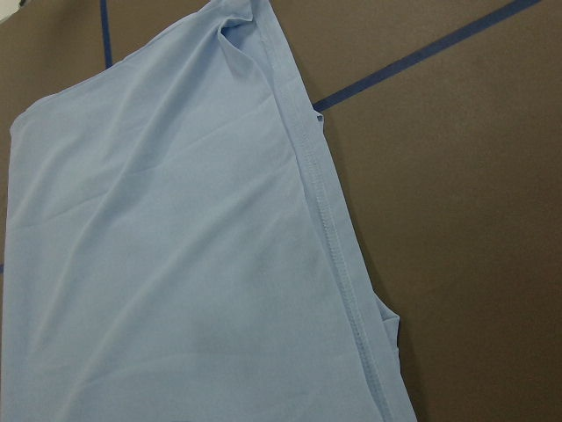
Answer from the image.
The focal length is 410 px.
depth of pixel <548, 225> (metres) ... 0.236
more distant: pixel <134, 151> or pixel <32, 40> ... pixel <32, 40>
pixel <396, 32> camera range (metres) ... 0.317
depth of pixel <548, 75> (metres) ... 0.260
